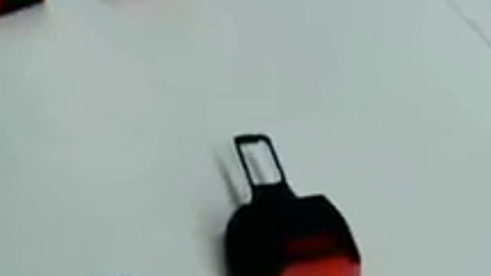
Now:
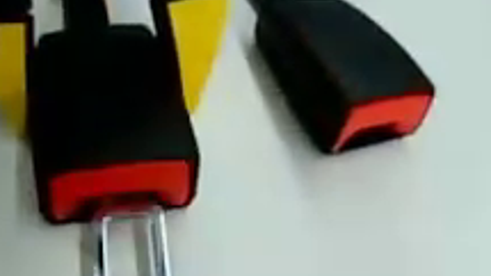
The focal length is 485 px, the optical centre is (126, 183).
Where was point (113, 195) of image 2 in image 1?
[6, 6]
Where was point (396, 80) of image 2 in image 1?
out of view
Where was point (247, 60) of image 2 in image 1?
out of view
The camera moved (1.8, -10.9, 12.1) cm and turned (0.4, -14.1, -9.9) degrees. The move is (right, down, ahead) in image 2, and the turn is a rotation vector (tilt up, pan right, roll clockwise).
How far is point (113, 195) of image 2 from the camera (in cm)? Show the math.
In image 1: (6, 6)
Lens distortion: too large to triangulate
Depth ~ 14.7 cm
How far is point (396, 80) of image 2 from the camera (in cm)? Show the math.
In image 1: out of view, so can't triangulate
Depth ~ 15.4 cm
